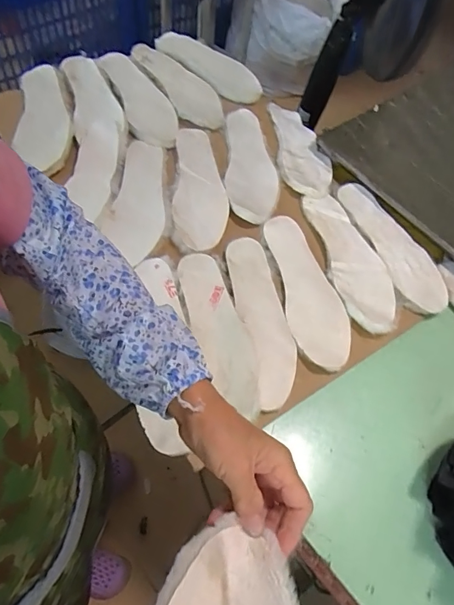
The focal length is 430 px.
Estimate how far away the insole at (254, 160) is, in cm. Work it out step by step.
Edges: (234, 111), (262, 224)
Physical size ≈ 21.7 cm
Size in pixels = √((262 − 234)² + (224 − 111)²) = 116 px
Distance from the camera = focal length × physical size ÷ size in pixels = 430 × 21.7 ÷ 116 = 80.4 cm
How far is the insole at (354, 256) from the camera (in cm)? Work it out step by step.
Edges: (315, 198), (390, 332)
Physical size ≈ 25.7 cm
Size in pixels = √((390 − 315)² + (332 − 198)²) = 154 px
Distance from the camera = focal length × physical size ÷ size in pixels = 430 × 25.7 ÷ 154 = 71.8 cm
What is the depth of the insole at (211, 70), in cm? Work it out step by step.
Edges: (166, 32), (258, 100)
Physical size ≈ 24.6 cm
Size in pixels = √((258 − 166)² + (100 − 32)²) = 114 px
Distance from the camera = focal length × physical size ÷ size in pixels = 430 × 24.6 ÷ 114 = 92.8 cm
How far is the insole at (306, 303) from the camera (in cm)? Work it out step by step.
Edges: (273, 217), (339, 370)
Physical size ≈ 26.3 cm
Size in pixels = √((339 − 273)² + (370 − 217)²) = 167 px
Distance from the camera = focal length × physical size ÷ size in pixels = 430 × 26.3 ÷ 167 = 67.7 cm
